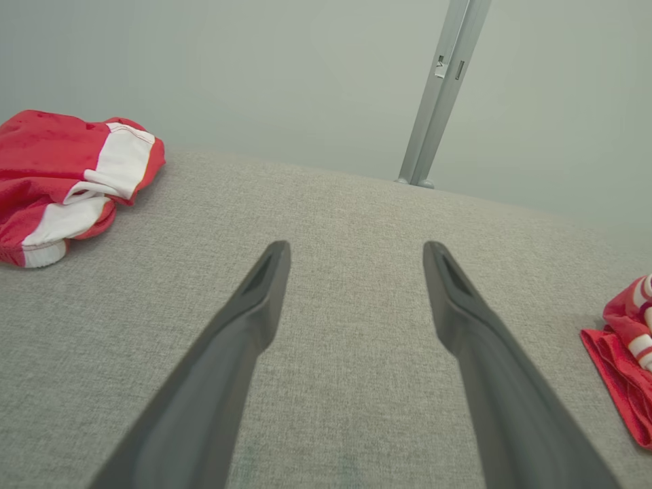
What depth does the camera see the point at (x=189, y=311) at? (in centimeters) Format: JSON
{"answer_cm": 21.3}
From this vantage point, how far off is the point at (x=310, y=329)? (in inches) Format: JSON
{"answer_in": 8.4}
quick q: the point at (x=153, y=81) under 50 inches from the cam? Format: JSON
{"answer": true}
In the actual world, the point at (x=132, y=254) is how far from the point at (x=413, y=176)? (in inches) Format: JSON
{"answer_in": 25.3}
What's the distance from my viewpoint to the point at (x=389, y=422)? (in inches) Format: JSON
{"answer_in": 7.0}
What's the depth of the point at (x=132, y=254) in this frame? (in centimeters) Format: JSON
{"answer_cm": 24.5}
